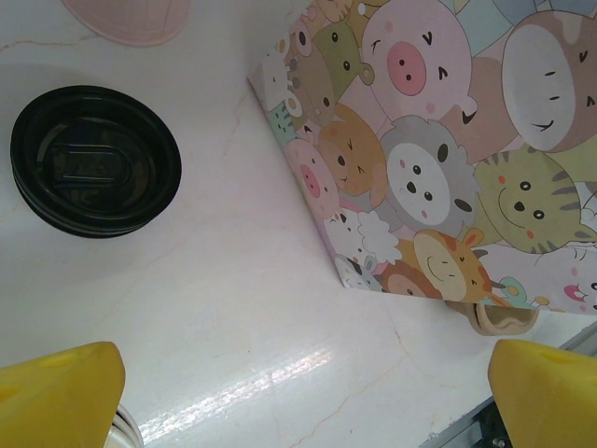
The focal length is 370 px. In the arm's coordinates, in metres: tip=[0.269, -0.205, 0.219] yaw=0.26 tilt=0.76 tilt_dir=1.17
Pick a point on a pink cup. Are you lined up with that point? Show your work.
Pink cup: pixel (131, 22)
Going straight down, the gripper lands at: (167, 302)
Offset right in the image ≈ -0.034 m
Offset up in the image ≈ 0.190 m
Image right, in the arm's axes = (cos(yaw), sin(yaw)) = (cos(0.26), sin(0.26)) = (0.966, 0.257)
Image up, in the arm's axes = (-sin(yaw), cos(yaw)) = (-0.257, 0.966)
Move = offset right × image right + offset up × image up = -0.034 × (0.966, 0.257) + 0.190 × (-0.257, 0.966) = (-0.082, 0.175) m
New position = tip + move = (0.269, -0.205) + (-0.082, 0.175) = (0.187, -0.030) m
Distance to move = √((-0.082)² + 0.175²) = 0.193 m
Lined up (within 0.02 m)? 0.193 ≥ 0.02, so no
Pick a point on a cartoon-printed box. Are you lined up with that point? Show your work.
Cartoon-printed box: pixel (434, 121)
Going straight down, the gripper lands at: (167, 302)
Offset right in the image ≈ 0.098 m
Offset up in the image ≈ 0.095 m
Image right, in the arm's axes = (cos(yaw), sin(yaw)) = (cos(0.26), sin(0.26)) = (0.966, 0.257)
Image up, in the arm's axes = (-sin(yaw), cos(yaw)) = (-0.257, 0.966)
Move = offset right × image right + offset up × image up = 0.098 × (0.966, 0.257) + 0.095 × (-0.257, 0.966) = (0.070, 0.117) m
New position = tip + move = (0.269, -0.205) + (0.070, 0.117) = (0.339, -0.088) m
Distance to move = √(0.070² + 0.117²) = 0.136 m
Lined up (within 0.02 m)? 0.136 ≥ 0.02, so no
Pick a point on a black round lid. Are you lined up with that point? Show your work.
Black round lid: pixel (96, 158)
Going straight down, the gripper lands at: (167, 302)
Offset right in the image ≈ -0.051 m
Offset up in the image ≈ 0.093 m
Image right, in the arm's axes = (cos(yaw), sin(yaw)) = (cos(0.26), sin(0.26)) = (0.966, 0.257)
Image up, in the arm's axes = (-sin(yaw), cos(yaw)) = (-0.257, 0.966)
Move = offset right × image right + offset up × image up = -0.051 × (0.966, 0.257) + 0.093 × (-0.257, 0.966) = (-0.073, 0.077) m
New position = tip + move = (0.269, -0.205) + (-0.073, 0.077) = (0.196, -0.128) m
Distance to move = √((-0.073)² + 0.077²) = 0.106 m
Lined up (within 0.02 m)? 0.106 ≥ 0.02, so no
